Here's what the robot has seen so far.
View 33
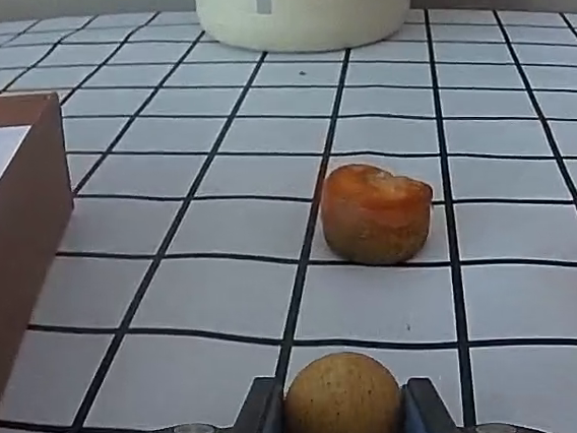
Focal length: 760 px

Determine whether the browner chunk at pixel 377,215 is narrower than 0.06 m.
Yes.
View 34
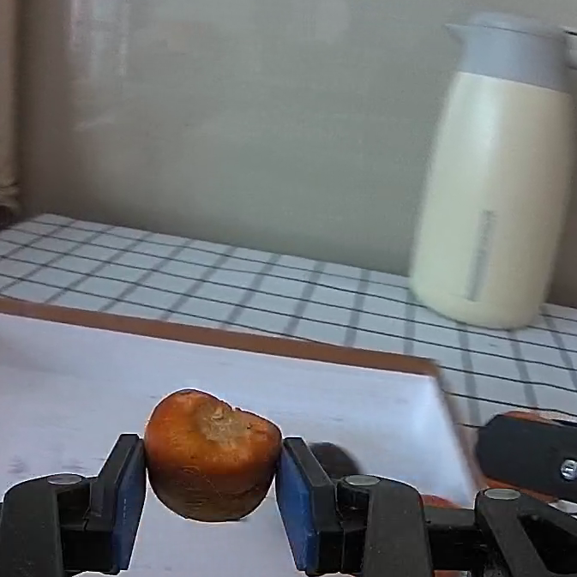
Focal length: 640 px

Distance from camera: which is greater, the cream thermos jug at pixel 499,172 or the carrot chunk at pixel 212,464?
The cream thermos jug.
